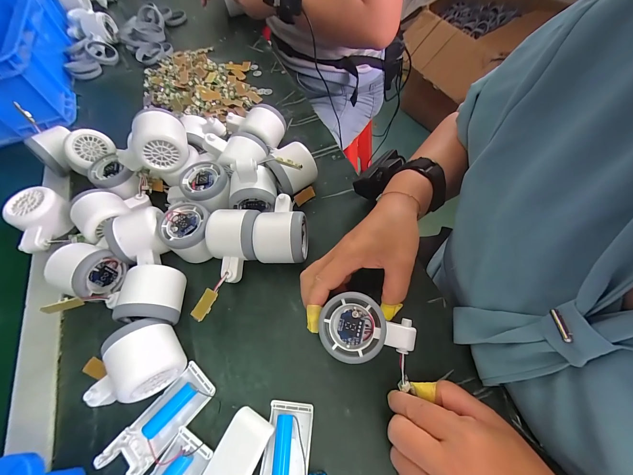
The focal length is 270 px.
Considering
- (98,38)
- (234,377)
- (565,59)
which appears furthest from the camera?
(98,38)

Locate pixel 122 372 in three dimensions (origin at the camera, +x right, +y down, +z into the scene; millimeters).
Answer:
(-164, 114, 226)

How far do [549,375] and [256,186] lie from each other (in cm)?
31.8

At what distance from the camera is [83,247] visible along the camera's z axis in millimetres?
304

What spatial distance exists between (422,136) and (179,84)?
106.3 centimetres

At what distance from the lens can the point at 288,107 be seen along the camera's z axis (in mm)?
472

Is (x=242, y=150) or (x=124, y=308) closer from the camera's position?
(x=124, y=308)

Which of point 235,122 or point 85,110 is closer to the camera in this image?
point 235,122

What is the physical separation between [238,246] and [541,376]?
0.29 metres

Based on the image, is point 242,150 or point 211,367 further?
point 242,150

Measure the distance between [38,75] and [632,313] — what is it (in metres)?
0.77

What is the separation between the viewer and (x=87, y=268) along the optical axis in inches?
11.31

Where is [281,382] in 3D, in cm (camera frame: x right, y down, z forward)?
(-3.4, 14.3, 26.4)

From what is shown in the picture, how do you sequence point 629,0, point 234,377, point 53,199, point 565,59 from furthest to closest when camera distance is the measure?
point 53,199 > point 234,377 > point 565,59 > point 629,0

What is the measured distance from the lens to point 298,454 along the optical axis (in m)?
0.23

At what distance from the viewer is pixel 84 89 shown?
1.785ft

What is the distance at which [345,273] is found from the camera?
24.6 cm

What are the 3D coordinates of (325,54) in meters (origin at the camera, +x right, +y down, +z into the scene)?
(0.022, -0.429, 0.626)

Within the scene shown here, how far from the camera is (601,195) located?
175 millimetres

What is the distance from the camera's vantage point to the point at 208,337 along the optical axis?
0.946 feet

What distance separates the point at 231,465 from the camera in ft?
0.74

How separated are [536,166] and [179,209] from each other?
1.160 ft

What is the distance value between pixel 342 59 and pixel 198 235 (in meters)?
0.58
